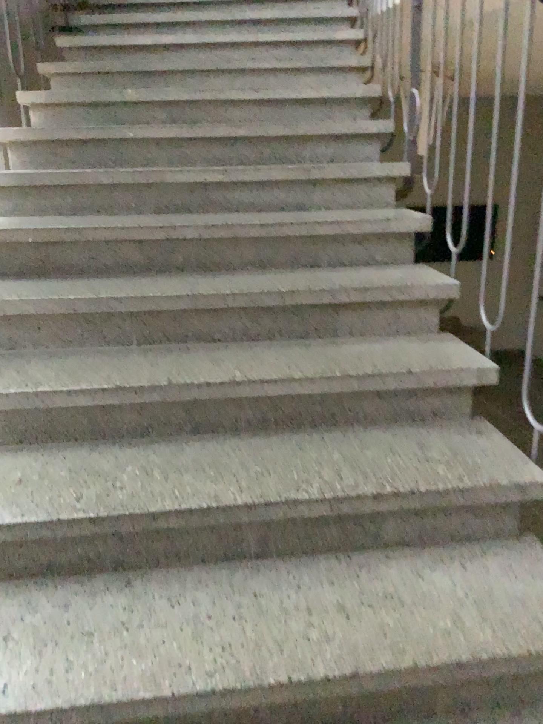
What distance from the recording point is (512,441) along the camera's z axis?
1499mm

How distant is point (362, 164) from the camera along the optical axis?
228 cm

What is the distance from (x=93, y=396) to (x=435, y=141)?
1.29m

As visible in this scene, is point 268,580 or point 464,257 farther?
point 464,257

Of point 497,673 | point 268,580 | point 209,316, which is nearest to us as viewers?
point 497,673

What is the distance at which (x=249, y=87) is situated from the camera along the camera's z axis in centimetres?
288

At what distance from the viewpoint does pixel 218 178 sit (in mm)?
2213

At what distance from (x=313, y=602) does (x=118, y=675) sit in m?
0.38

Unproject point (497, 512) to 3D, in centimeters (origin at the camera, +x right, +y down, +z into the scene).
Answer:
(50, 35, 133)

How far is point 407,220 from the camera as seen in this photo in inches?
79.3

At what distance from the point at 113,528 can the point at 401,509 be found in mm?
612

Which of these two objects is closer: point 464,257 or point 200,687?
point 200,687

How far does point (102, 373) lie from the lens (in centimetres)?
155

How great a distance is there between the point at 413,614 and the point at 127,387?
81 cm

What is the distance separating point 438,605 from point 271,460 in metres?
0.48

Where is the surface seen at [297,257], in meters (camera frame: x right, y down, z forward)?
(0.09, -0.32, 2.00)

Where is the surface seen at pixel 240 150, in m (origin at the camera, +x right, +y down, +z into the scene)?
(-0.12, -0.83, 2.44)

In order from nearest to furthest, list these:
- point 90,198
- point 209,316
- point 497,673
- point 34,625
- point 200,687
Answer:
point 200,687 < point 497,673 < point 34,625 < point 209,316 < point 90,198

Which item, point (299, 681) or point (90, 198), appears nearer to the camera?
point (299, 681)

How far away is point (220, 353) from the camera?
1.68 meters

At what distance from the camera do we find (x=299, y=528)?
1.30 meters

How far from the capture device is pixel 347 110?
2721 millimetres

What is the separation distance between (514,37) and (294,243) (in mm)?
854
